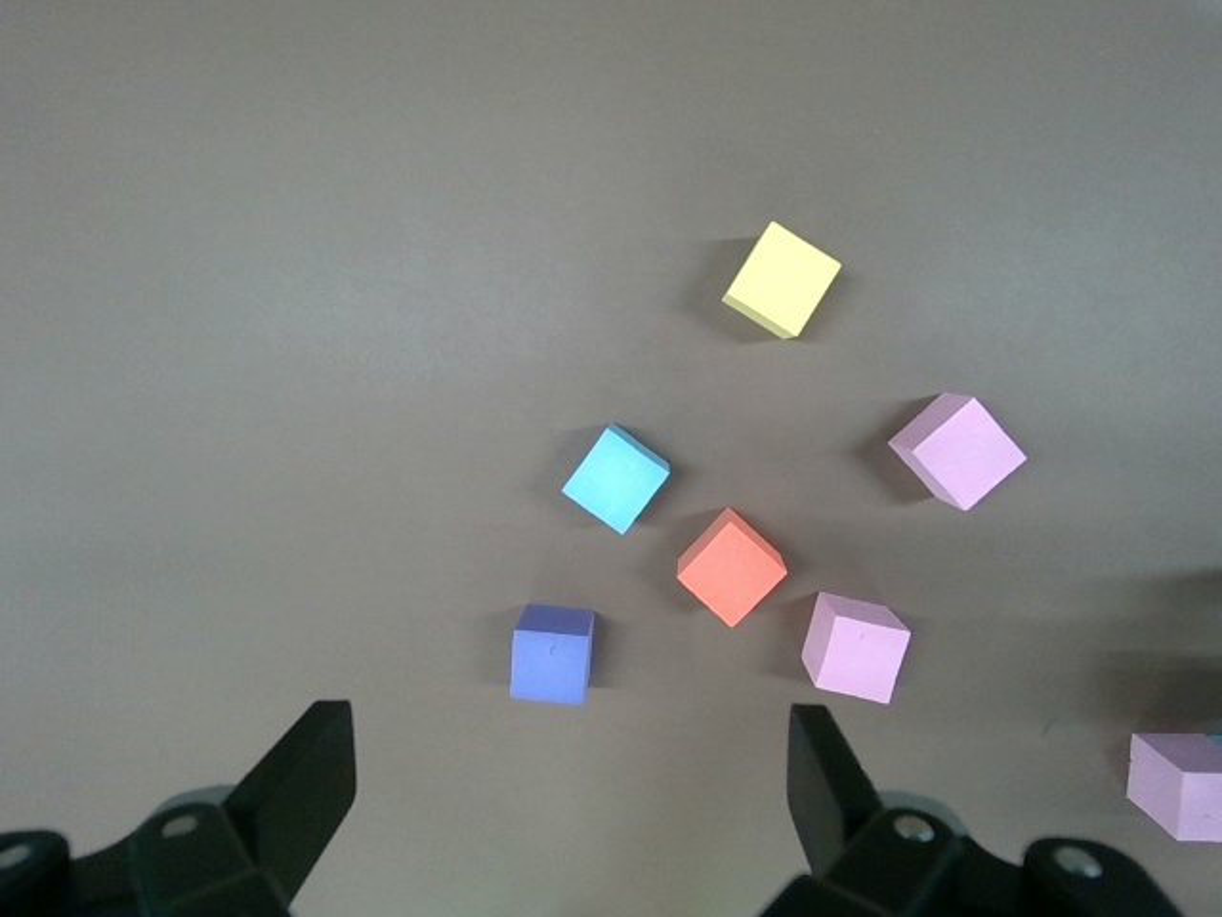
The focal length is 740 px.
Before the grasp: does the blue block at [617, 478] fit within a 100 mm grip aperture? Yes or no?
Yes.

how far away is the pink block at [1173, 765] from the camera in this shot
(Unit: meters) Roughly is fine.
0.59

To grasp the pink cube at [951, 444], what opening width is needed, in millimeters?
80

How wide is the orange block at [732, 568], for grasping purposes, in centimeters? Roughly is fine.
6

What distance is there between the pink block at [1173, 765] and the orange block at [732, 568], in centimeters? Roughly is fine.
39

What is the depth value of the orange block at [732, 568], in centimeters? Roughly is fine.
57

